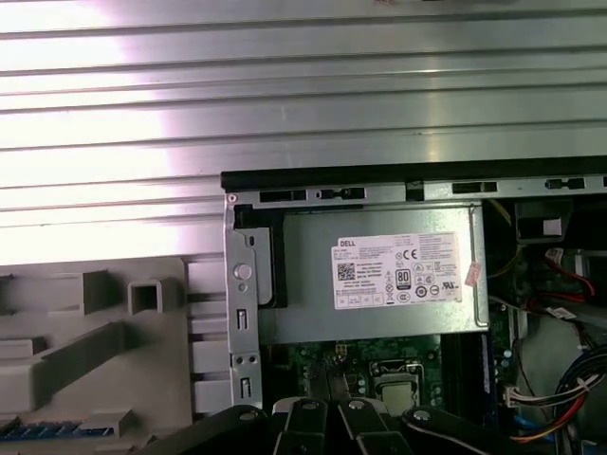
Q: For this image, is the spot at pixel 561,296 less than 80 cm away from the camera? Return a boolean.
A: True
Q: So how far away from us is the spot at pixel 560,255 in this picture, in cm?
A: 30.9 cm
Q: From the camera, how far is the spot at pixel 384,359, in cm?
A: 36.4 cm
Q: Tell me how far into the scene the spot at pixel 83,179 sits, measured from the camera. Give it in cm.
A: 37.9 cm
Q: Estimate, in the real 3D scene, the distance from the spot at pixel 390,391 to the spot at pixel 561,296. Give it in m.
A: 0.172 m
